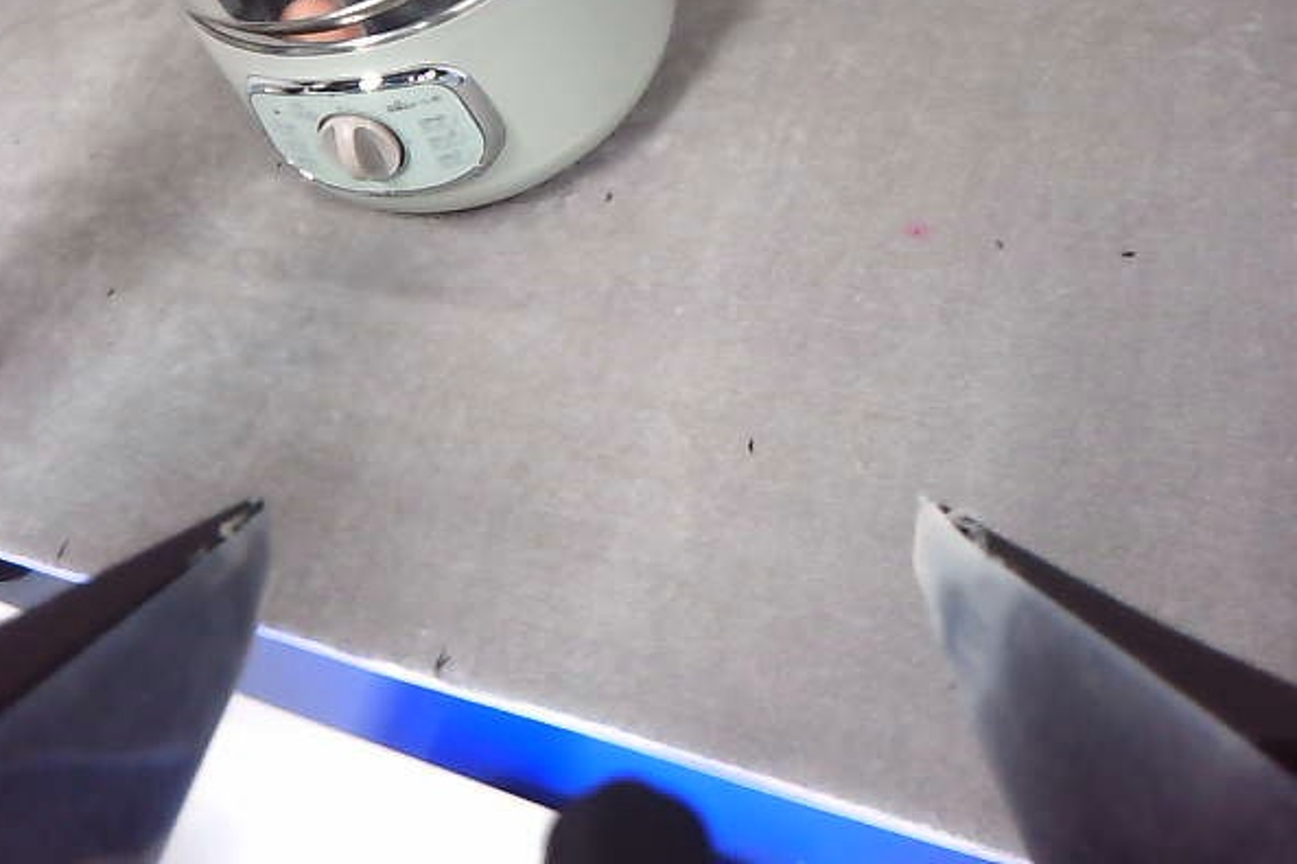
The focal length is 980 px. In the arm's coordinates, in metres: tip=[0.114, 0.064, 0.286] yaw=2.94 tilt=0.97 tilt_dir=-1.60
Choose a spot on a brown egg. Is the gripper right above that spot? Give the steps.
Brown egg: pixel (331, 38)
Spot straight below the gripper: (783, 817)
Offset right in the picture ≈ -0.157 m
Offset up in the picture ≈ 0.287 m
Picture right, in the arm's axes = (cos(yaw), sin(yaw)) = (cos(2.94), sin(2.94)) = (-0.980, 0.200)
Picture up, in the arm's axes = (-sin(yaw), cos(yaw)) = (-0.200, -0.980)
Move = offset right × picture right + offset up × picture up = -0.157 × (-0.980, 0.200) + 0.287 × (-0.200, -0.980) = (0.096, -0.313) m
New position = tip + move = (0.114, 0.064) + (0.096, -0.313) = (0.210, -0.249) m
Length of the move = √(0.096² + (-0.313)²) = 0.327 m
Lined up (within 0.02 m)? 0.327 ≥ 0.02, so no
